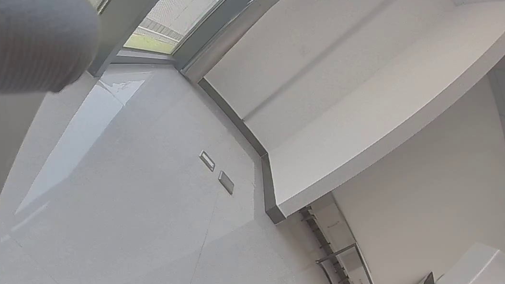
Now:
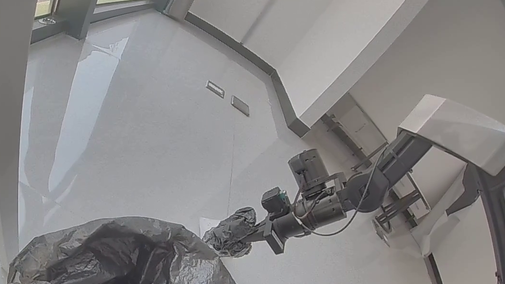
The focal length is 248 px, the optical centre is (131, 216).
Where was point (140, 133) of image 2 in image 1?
[122, 190]
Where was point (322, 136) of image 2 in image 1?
[295, 224]
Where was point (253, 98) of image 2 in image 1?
[240, 177]
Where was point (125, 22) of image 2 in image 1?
[142, 71]
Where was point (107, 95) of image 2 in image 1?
[103, 141]
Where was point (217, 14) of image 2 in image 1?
[228, 86]
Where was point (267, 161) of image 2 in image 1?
[237, 240]
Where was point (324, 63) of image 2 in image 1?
[314, 159]
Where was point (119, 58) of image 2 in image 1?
[125, 106]
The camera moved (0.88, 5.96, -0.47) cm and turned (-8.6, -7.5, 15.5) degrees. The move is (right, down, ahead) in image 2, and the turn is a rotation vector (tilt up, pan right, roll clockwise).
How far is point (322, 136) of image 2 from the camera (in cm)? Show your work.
Same point in image 1: (295, 224)
Lens distortion: too large to triangulate
Depth by eye ≈ 175.8 cm
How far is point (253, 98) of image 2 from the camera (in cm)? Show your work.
Same point in image 1: (240, 177)
Lens distortion: too large to triangulate
Depth by eye ≈ 141.9 cm
